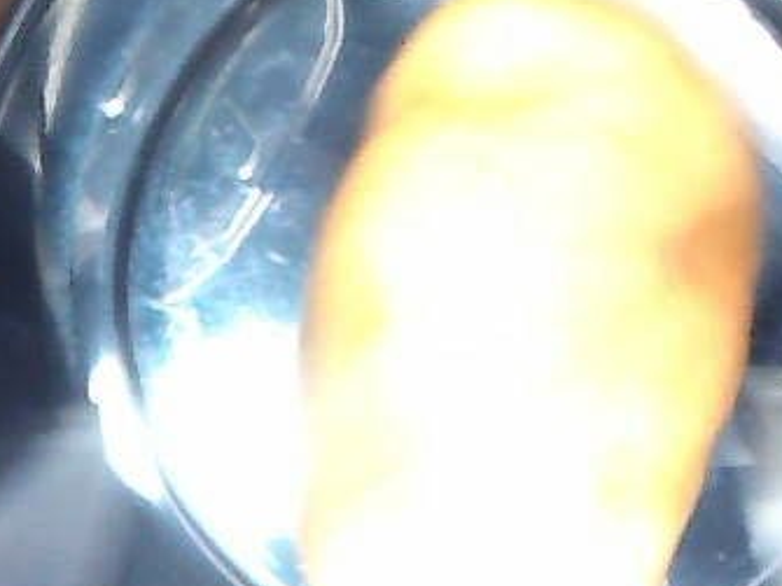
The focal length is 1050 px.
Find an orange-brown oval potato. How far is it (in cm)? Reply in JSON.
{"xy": [540, 250], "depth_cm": 12.1}
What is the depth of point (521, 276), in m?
0.120
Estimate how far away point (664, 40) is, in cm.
14.7
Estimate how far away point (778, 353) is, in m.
0.181
